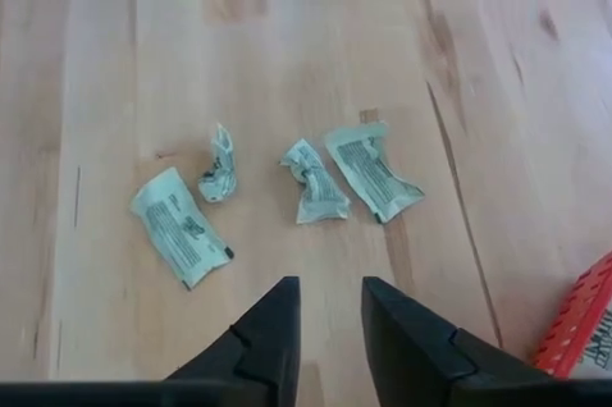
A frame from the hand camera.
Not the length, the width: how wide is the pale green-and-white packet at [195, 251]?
Around 2.9 centimeters, I'd say.

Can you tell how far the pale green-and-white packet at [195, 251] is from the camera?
Estimated at 21.5 centimeters.

